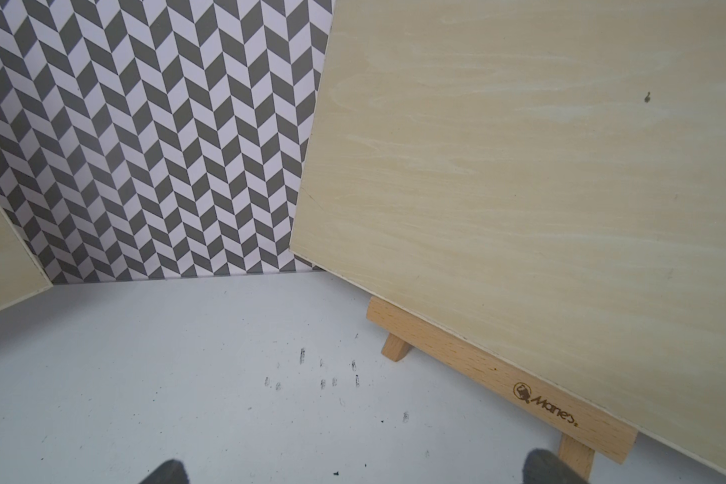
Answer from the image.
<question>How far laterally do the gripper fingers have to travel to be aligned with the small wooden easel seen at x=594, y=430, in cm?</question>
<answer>right by 15.8 cm</answer>
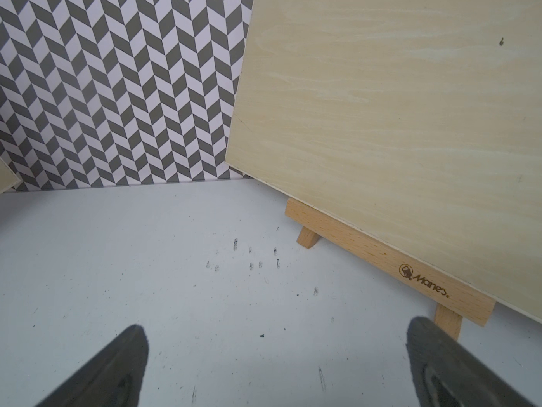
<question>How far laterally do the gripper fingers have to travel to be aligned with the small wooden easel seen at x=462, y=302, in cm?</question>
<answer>right by 15.7 cm</answer>
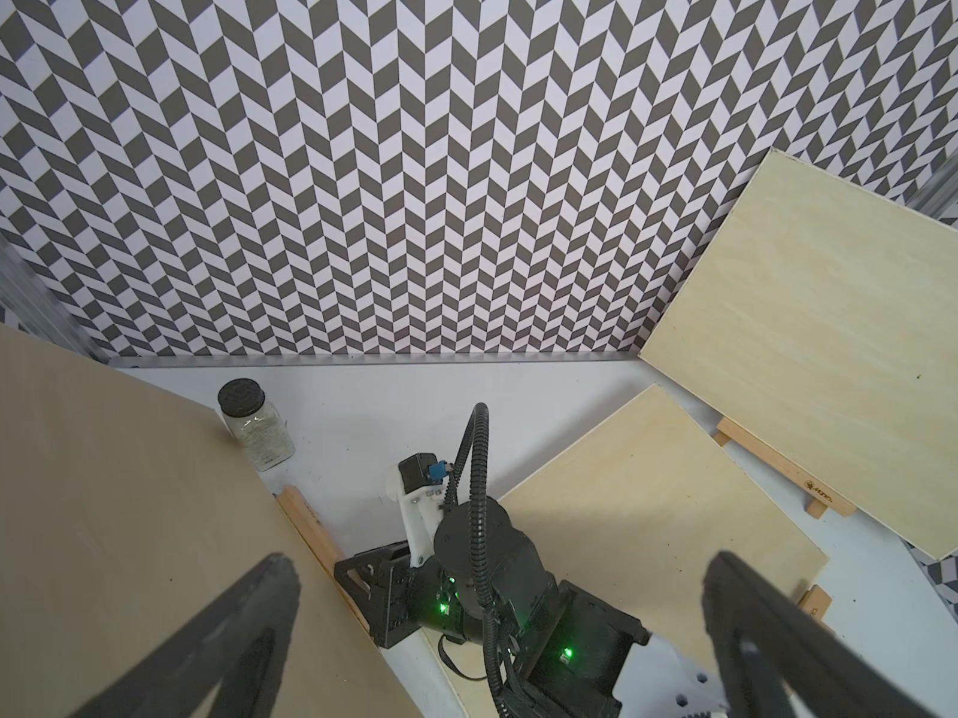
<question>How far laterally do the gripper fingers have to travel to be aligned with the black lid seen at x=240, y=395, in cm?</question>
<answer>left by 25.6 cm</answer>
